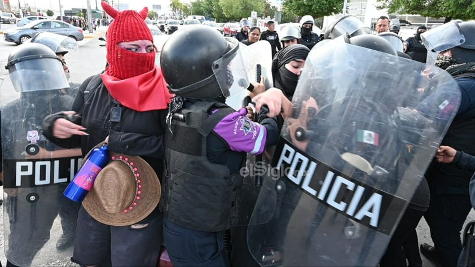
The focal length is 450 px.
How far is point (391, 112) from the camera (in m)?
1.44
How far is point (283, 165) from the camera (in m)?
1.61
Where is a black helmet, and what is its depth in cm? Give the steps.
Position in the image: (198, 62)
Opposite edges: (161, 51), (248, 84)
Apparent size = √((248 − 161)² + (84 − 51)²) = 93 px
Physical size ≈ 34.6 cm
Distance = focal length × physical size / apparent size = 450 × 34.6 / 93 = 167.4 cm
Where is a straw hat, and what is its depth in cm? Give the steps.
Position in the image: (123, 191)
Opposite edges: (92, 217), (151, 167)
Apparent size = √((151 − 92)² + (217 − 167)²) = 77 px
Physical size ≈ 31.1 cm
Distance = focal length × physical size / apparent size = 450 × 31.1 / 77 = 181.8 cm
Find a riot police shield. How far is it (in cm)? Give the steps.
Position in the image: (253, 68)
Opposite edges: (236, 109), (265, 40)
Apparent size = √((265 − 236)² + (109 − 40)²) = 75 px
Physical size ≈ 34.0 cm
Distance = focal length × physical size / apparent size = 450 × 34.0 / 75 = 204.0 cm
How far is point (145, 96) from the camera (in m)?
1.86
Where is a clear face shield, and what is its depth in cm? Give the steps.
Position in the image: (38, 75)
Opposite edges: (9, 75), (64, 74)
Apparent size = √((64 − 9)² + (75 − 74)²) = 55 px
Physical size ≈ 24.8 cm
Distance = focal length × physical size / apparent size = 450 × 24.8 / 55 = 202.9 cm
